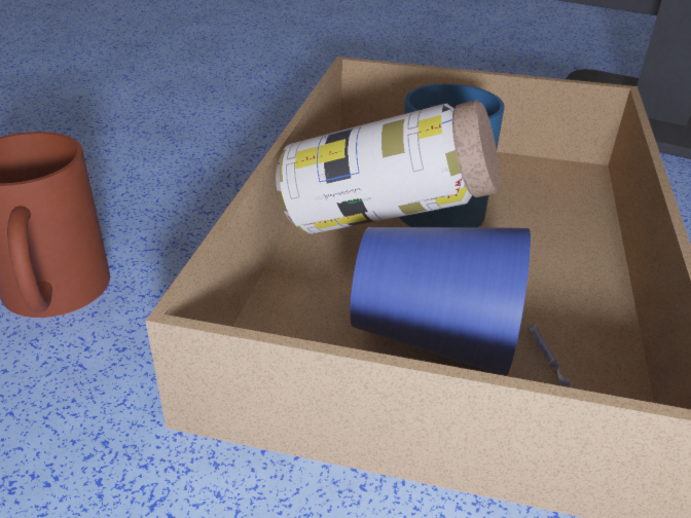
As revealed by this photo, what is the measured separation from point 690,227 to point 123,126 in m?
0.51

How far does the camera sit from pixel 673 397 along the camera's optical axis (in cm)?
34.4

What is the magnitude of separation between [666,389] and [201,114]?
50.3cm

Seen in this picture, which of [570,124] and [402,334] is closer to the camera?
[402,334]

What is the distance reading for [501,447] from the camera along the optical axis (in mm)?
302

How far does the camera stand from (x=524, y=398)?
0.28 metres

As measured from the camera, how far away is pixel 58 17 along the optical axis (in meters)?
0.94

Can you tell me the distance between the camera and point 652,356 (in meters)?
0.39

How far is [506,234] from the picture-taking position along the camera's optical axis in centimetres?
35.8

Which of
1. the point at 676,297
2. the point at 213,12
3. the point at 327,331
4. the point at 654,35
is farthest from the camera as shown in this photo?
the point at 213,12

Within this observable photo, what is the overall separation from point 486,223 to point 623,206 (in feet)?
0.35

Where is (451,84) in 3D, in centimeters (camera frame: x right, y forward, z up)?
(8.0, 50.7, 13.2)

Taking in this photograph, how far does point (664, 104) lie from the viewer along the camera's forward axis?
0.66m

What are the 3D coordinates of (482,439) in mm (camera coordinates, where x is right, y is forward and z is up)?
(62, 302, -81)

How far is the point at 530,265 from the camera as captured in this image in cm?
47.6

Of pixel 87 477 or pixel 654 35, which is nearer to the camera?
pixel 87 477

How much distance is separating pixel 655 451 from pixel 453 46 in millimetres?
694
